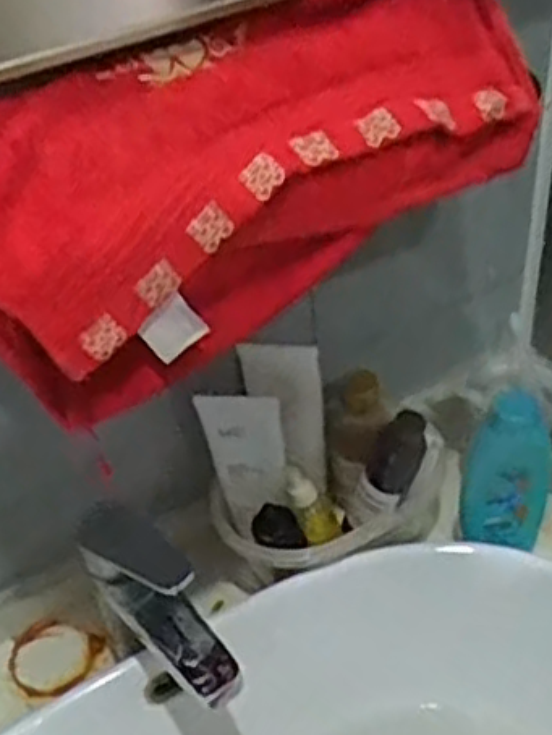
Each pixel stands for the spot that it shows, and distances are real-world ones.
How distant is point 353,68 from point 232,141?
7.8cm

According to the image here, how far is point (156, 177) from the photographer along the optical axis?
0.457 meters

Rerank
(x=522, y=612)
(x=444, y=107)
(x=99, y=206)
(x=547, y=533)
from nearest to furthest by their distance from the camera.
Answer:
(x=99, y=206)
(x=444, y=107)
(x=522, y=612)
(x=547, y=533)

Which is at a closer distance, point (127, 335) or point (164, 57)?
point (127, 335)

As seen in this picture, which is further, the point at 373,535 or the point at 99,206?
the point at 373,535

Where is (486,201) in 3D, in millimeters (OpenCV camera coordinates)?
(164, -129, 732)

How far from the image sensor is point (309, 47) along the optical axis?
1.650ft

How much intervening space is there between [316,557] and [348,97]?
34.1 centimetres

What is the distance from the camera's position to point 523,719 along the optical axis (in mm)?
652

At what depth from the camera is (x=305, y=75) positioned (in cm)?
49.6

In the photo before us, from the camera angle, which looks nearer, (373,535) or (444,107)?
(444,107)

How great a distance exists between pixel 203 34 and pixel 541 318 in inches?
17.05

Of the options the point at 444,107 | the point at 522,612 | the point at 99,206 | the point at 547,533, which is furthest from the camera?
the point at 547,533

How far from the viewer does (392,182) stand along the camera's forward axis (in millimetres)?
489

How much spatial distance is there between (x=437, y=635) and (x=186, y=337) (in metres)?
0.325

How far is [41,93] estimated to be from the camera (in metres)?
0.477

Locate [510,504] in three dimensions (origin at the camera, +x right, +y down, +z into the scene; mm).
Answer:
(174, 102, 699)

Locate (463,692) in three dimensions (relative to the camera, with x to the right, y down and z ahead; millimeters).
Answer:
(133, 229, 664)

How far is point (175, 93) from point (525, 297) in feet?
1.349

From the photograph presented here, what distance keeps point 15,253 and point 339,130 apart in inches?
6.80

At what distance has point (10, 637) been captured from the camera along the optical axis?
721 millimetres

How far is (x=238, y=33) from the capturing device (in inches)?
20.25

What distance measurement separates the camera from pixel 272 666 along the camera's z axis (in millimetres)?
678
